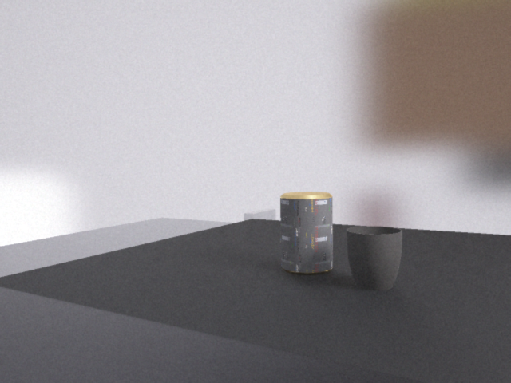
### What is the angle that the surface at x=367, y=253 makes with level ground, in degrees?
86

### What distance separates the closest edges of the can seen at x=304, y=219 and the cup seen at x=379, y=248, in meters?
0.046

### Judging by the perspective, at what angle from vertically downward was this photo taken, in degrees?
86

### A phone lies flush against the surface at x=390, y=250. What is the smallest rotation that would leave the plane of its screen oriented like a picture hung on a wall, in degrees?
3

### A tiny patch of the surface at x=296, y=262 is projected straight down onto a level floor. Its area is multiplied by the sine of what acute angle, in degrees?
0

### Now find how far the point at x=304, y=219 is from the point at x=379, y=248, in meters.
0.120

